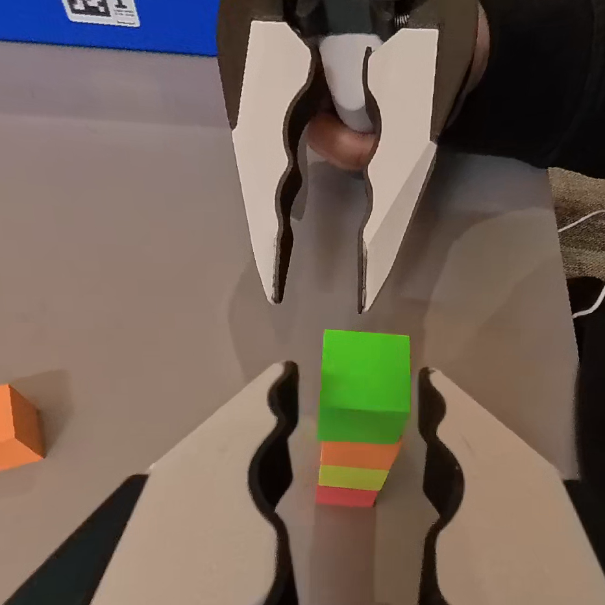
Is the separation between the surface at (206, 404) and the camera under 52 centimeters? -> Yes.
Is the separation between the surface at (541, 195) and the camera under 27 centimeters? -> No.
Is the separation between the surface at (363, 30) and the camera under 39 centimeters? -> Yes.
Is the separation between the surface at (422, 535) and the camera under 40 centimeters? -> Yes.
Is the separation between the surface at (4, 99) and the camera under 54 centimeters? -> Yes.
